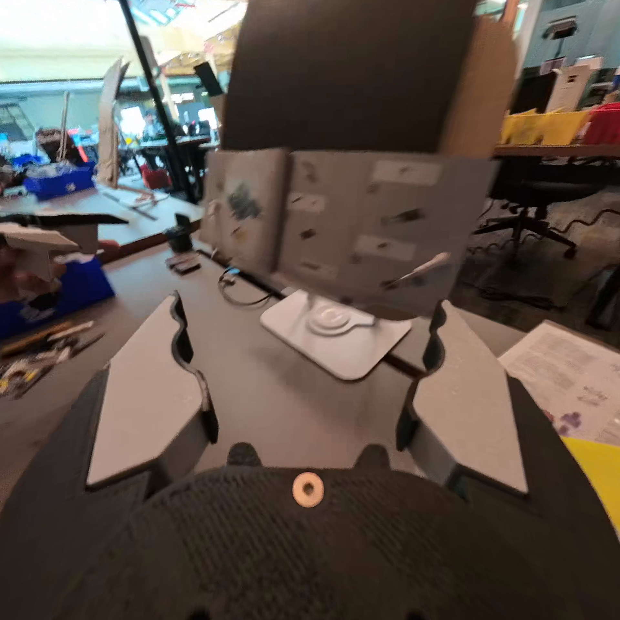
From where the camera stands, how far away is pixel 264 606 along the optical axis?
0.123 feet

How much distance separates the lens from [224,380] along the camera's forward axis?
1.229 feet

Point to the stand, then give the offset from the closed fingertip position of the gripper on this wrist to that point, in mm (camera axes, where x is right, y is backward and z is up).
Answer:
[335,342], offset (40, -251, -65)

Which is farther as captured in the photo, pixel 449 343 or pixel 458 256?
pixel 458 256

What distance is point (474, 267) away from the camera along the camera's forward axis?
179.0 centimetres

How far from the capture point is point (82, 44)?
427.2 cm

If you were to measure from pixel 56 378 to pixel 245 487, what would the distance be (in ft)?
1.762

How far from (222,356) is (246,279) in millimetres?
240

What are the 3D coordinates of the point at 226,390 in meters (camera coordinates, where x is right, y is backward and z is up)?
(-0.115, -0.361, -0.111)

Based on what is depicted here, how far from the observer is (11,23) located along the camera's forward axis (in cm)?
381.0

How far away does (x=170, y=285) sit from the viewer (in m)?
0.613

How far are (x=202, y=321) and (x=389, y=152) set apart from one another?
413mm

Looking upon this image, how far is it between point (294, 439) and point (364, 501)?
0.274 meters

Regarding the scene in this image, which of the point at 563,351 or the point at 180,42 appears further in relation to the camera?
the point at 180,42

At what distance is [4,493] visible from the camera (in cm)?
28.4

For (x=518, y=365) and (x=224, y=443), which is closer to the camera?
(x=224, y=443)

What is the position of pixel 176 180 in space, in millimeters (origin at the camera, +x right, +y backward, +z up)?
(-2304, -4499, 2231)

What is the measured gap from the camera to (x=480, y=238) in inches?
82.92
